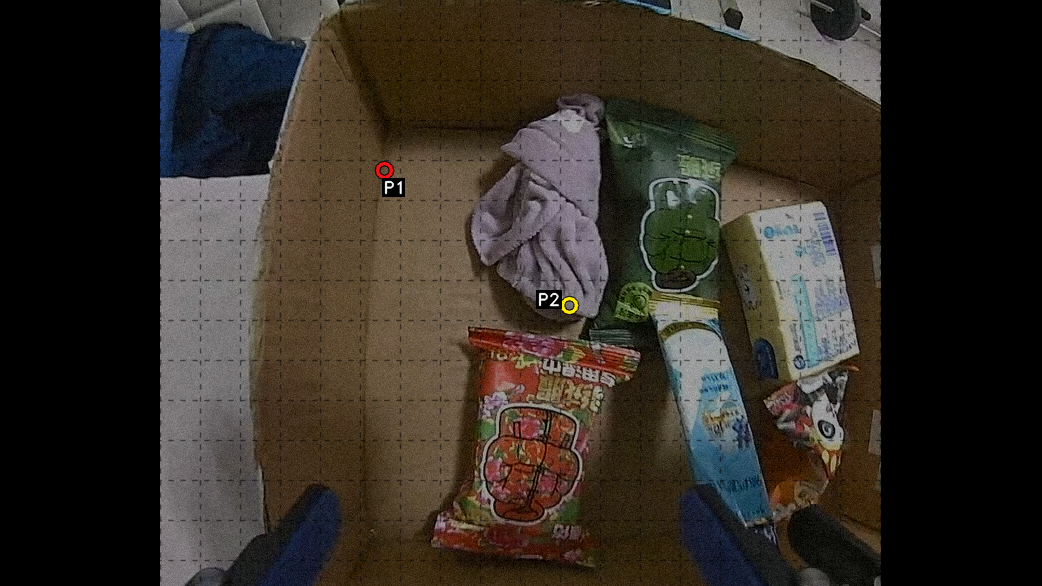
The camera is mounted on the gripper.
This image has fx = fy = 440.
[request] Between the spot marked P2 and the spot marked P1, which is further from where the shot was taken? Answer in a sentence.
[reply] The spot marked P1 is the farther one.
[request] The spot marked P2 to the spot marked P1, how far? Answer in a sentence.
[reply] It comes to 5.2 inches.
